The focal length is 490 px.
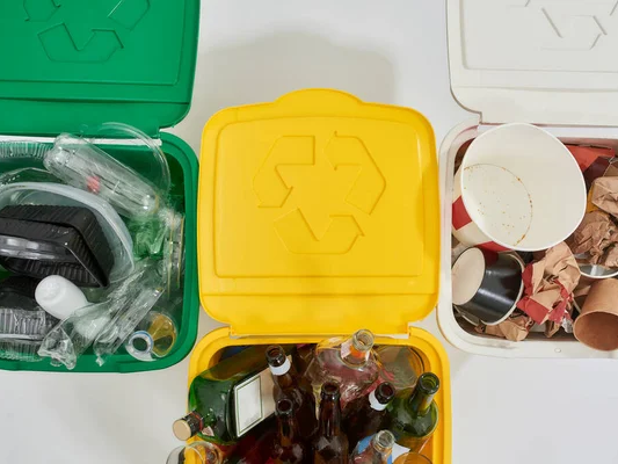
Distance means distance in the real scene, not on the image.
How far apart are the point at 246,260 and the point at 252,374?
19 cm

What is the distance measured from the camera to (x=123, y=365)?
34.5 inches

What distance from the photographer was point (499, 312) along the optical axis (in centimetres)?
89

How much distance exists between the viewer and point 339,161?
0.87m

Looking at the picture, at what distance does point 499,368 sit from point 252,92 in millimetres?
788

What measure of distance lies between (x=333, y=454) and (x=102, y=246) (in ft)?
1.66

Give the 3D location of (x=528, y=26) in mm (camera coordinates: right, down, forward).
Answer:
(406, -381, 918)

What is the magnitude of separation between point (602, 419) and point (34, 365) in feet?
3.61

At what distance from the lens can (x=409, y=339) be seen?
33.6 inches

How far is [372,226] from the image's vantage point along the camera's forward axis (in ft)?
2.83

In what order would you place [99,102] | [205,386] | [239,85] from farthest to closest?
[239,85], [99,102], [205,386]

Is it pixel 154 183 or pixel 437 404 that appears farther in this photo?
pixel 154 183

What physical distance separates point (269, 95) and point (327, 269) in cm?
46

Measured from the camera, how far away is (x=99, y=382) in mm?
998

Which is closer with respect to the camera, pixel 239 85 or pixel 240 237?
pixel 240 237

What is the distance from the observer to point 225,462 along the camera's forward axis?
0.78 meters

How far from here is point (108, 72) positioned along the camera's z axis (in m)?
0.92

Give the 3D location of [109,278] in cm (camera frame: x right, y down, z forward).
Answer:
(-36, 8, 89)

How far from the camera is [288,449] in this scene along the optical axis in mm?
770

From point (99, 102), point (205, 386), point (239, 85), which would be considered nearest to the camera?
point (205, 386)

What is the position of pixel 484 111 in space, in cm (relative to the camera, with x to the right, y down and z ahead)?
(32, -22, 90)

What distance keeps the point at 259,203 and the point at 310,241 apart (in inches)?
4.4

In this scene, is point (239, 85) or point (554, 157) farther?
point (239, 85)
